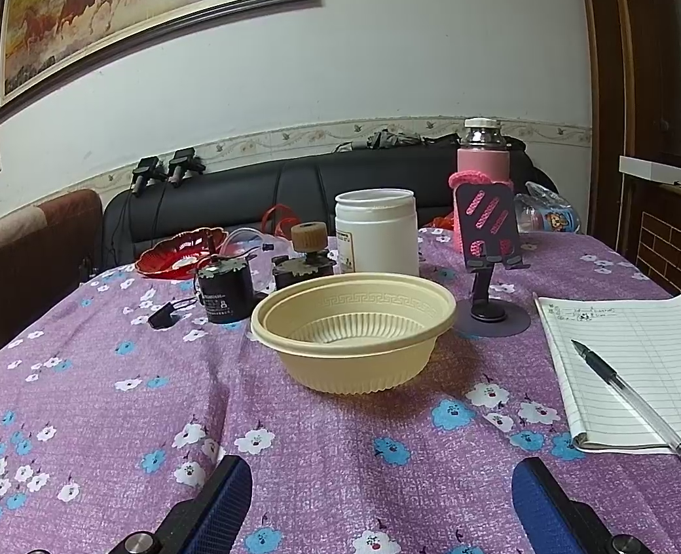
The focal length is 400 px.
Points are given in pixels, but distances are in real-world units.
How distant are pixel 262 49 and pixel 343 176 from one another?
71.2 centimetres

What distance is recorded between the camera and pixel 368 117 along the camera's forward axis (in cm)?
159.0

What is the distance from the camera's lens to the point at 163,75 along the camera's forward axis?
5.063 feet

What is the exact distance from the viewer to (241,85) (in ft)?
5.130

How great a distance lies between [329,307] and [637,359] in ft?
0.849

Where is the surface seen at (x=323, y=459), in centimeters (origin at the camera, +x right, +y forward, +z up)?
(-1.1, 21.1, -10.2)

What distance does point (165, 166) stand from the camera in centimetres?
166.4

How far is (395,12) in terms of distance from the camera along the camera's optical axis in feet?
4.682

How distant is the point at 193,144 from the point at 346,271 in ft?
5.024

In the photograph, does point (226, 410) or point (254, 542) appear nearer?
point (254, 542)

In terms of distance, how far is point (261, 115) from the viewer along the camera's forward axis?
1605mm

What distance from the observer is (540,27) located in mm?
1383

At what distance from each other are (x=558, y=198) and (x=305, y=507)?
117.2 cm

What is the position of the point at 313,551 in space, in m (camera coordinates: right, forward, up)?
(-0.016, 0.156, -0.126)

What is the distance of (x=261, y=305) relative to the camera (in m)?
0.298

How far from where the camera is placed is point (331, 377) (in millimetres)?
242

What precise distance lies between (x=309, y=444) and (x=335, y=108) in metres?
1.580

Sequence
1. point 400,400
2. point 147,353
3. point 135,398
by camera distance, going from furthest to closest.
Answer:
point 147,353 → point 135,398 → point 400,400

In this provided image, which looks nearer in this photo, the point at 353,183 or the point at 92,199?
the point at 353,183

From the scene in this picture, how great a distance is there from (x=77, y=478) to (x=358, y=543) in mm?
199

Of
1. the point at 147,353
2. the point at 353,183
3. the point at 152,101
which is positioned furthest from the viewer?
the point at 152,101

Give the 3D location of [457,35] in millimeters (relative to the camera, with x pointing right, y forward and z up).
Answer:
(453, 1443, 1056)

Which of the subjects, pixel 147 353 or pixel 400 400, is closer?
pixel 400 400
